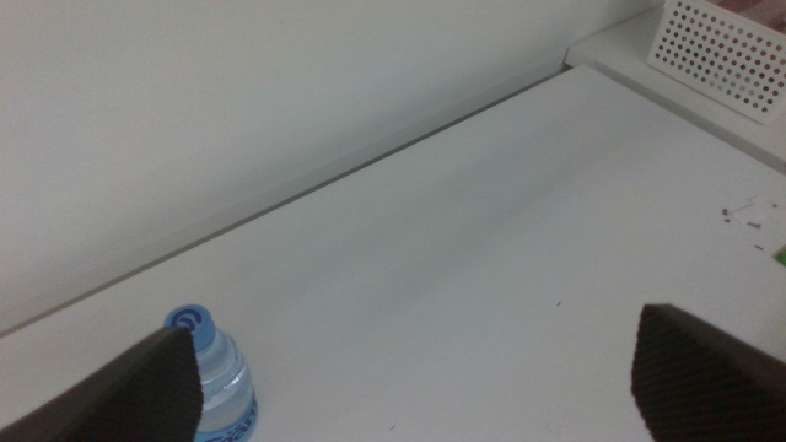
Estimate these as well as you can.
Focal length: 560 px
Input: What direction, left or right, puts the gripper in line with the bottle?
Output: Left.
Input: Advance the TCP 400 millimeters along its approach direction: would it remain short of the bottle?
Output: No.
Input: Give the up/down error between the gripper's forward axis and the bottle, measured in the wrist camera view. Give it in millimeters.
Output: Down: 239 millimeters.
